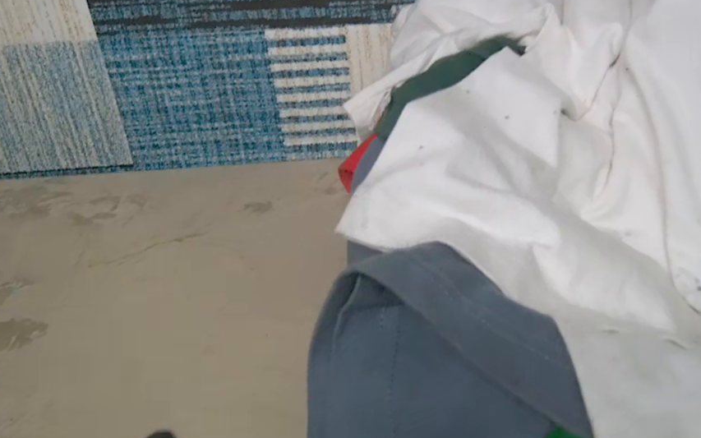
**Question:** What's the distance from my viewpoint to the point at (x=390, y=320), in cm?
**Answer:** 17.4 centimeters

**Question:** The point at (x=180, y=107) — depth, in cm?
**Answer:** 53.5 centimeters

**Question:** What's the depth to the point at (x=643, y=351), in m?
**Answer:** 0.152 meters

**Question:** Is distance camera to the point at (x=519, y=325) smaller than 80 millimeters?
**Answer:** Nope

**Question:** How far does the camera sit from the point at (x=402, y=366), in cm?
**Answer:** 16.8 centimeters

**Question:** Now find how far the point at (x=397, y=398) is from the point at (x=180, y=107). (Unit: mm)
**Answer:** 428 millimeters

